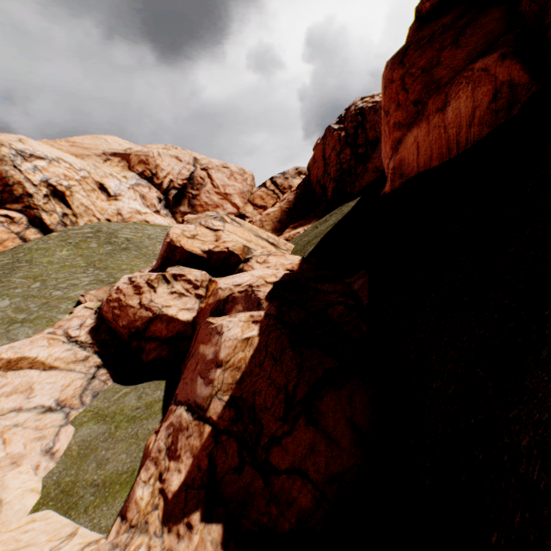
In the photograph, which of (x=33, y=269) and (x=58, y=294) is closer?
(x=58, y=294)

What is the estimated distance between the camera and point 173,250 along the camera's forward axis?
53.3 ft

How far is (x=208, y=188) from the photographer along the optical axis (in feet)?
198

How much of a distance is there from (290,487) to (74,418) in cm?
989

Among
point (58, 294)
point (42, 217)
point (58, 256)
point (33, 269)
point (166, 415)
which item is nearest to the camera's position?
point (166, 415)

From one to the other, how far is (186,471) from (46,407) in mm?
8074

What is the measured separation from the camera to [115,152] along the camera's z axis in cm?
5250

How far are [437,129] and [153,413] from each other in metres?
16.1

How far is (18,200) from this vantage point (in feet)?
104

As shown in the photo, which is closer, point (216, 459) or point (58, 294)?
point (216, 459)

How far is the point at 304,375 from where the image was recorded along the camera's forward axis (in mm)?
8102

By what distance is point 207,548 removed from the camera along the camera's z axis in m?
5.86

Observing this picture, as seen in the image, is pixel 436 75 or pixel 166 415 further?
pixel 436 75

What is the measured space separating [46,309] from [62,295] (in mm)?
2240

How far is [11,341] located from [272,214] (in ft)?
87.6

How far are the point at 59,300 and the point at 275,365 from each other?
18918mm

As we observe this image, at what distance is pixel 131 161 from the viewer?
51781 mm

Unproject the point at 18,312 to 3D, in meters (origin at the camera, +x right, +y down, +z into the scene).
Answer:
(-16.57, 2.42, 17.77)

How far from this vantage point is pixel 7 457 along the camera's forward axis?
9375 millimetres

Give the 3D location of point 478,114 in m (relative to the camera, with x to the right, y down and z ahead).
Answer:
(7.43, -5.88, 10.09)

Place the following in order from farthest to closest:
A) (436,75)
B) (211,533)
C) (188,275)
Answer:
(188,275)
(436,75)
(211,533)

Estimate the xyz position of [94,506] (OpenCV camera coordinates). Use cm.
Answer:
(-509, 650, 774)

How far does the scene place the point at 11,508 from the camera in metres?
7.99
